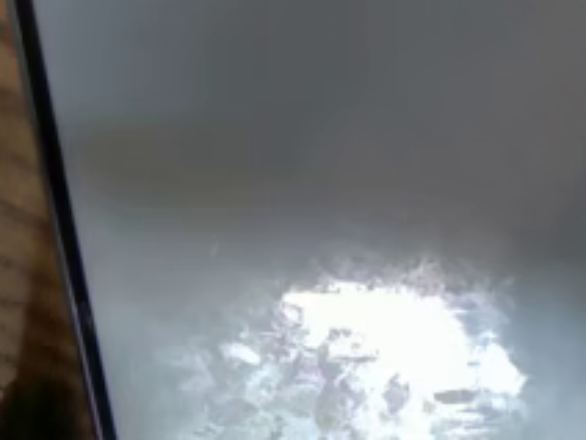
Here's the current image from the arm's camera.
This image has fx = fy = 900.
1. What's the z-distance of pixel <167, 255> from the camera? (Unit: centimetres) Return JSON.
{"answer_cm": 9.1}
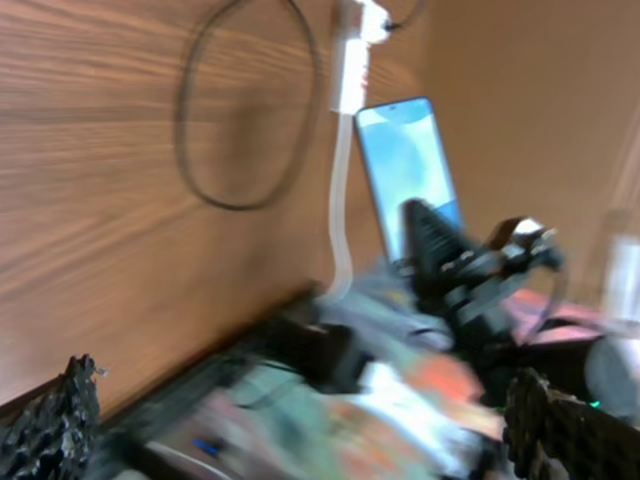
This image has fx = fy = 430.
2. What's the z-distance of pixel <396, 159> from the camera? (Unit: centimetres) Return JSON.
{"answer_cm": 40.8}
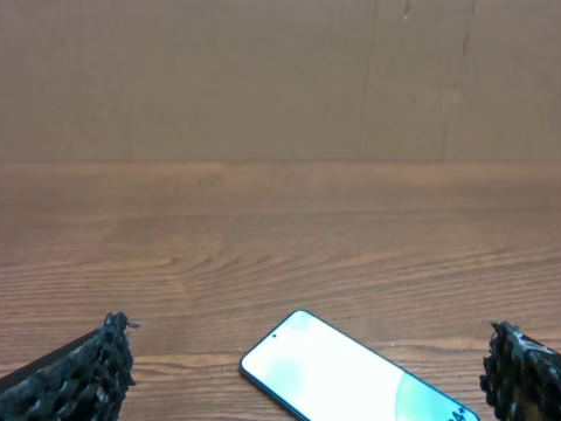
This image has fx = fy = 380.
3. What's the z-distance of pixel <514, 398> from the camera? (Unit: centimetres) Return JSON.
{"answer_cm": 8.1}
